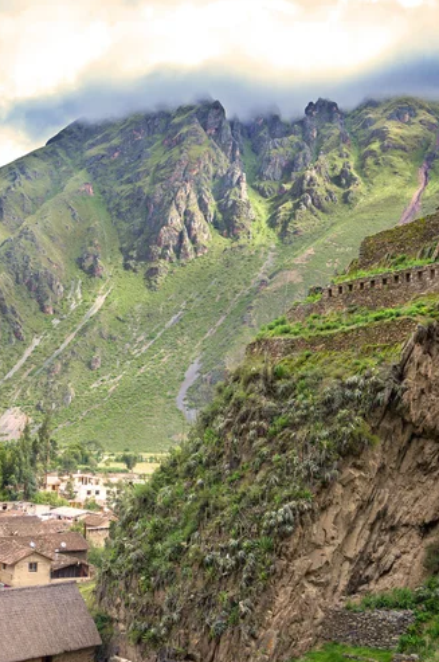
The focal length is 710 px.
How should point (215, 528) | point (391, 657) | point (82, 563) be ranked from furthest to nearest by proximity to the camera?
1. point (82, 563)
2. point (215, 528)
3. point (391, 657)

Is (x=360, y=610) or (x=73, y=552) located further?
(x=73, y=552)

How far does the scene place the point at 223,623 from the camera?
28.1 metres

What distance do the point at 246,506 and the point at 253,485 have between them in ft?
3.32

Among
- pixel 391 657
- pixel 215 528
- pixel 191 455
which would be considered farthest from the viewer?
pixel 191 455

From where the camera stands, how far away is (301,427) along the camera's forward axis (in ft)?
102

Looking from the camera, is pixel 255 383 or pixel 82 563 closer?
pixel 255 383

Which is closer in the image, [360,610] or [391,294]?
[360,610]

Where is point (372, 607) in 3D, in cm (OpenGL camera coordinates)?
(566, -1023, -2627)

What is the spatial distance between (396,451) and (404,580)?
4.96 m

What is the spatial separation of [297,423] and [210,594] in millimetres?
8114

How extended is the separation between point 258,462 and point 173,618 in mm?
7618

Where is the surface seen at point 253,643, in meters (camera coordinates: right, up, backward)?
(1.28, -11.94, -27.01)

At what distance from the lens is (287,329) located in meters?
38.9

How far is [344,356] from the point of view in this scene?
107 feet

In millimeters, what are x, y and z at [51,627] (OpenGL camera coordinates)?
(-8206, -14518, -34468)

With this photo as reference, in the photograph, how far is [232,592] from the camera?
93.6 feet

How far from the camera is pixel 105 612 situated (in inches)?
1441

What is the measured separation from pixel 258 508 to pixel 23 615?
13.8 m

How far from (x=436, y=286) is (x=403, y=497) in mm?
10647

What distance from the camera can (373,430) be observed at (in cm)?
2888

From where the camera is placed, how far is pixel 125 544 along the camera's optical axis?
122 feet

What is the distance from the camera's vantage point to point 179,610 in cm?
3061
